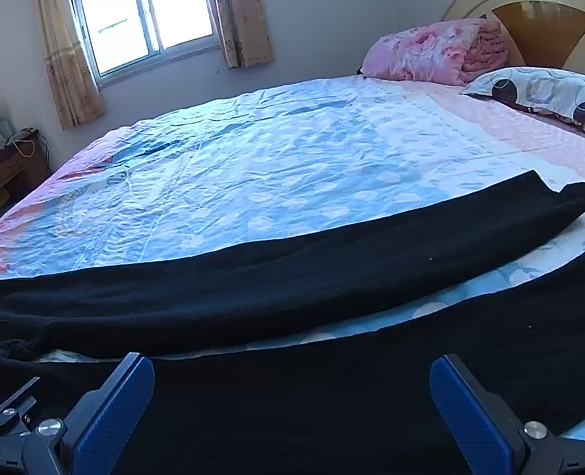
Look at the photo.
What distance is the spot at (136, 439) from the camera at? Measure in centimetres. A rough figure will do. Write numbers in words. nineteen centimetres
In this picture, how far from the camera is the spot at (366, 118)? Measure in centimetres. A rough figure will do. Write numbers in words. seventy-two centimetres
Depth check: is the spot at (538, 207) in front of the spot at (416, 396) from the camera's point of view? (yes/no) no
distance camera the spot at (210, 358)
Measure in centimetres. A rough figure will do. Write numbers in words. twenty-four centimetres
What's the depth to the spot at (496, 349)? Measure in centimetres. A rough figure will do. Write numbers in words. nineteen centimetres
